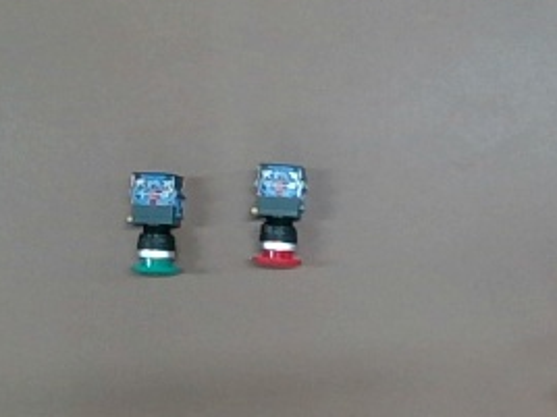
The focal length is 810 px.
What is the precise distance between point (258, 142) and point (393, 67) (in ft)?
0.399

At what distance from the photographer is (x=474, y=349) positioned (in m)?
0.630

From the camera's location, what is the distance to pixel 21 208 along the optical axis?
689 millimetres

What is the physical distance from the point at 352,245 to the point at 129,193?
184 millimetres

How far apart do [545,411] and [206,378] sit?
0.917ft

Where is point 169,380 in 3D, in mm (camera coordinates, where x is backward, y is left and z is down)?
(-670, 89, 143)

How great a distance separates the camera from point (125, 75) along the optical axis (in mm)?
675

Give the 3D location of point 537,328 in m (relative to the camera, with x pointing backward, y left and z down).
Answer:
(-0.622, -0.208, 0.096)

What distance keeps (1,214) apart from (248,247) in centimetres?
20.4

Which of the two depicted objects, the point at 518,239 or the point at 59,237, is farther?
the point at 59,237

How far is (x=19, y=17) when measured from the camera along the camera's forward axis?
68.8cm

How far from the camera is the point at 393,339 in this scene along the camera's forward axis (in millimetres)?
641

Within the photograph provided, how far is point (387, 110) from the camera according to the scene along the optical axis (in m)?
0.642

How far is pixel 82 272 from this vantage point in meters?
0.681

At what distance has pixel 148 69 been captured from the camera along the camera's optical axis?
672 mm

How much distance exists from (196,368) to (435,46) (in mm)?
322

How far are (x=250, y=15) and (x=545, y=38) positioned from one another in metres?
0.231

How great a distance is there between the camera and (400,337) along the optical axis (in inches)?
25.20

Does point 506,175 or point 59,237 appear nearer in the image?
point 506,175

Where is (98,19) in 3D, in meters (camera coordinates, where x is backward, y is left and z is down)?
(-0.678, 0.139, -0.146)
